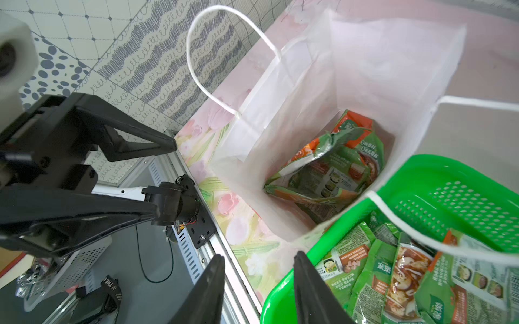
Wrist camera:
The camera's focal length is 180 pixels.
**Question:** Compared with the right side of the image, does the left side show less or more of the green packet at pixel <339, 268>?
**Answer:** less

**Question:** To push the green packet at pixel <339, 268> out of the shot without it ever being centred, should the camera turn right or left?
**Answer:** left

